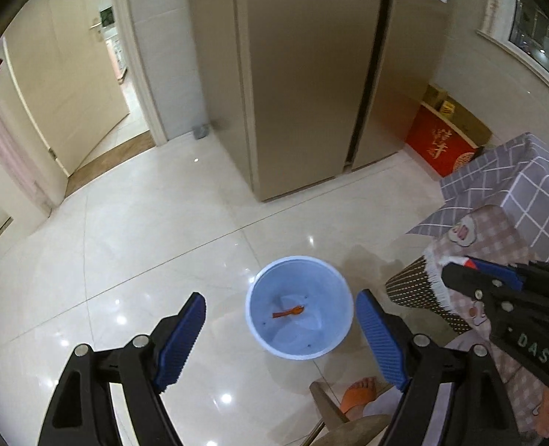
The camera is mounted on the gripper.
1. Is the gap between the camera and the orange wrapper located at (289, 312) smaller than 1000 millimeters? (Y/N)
Y
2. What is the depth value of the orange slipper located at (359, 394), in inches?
19.4 inches
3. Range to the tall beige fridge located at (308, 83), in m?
0.567 meters
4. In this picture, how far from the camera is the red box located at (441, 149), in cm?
100.2 centimeters
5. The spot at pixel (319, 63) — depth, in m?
0.522 meters
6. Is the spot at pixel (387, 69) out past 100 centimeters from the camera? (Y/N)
N
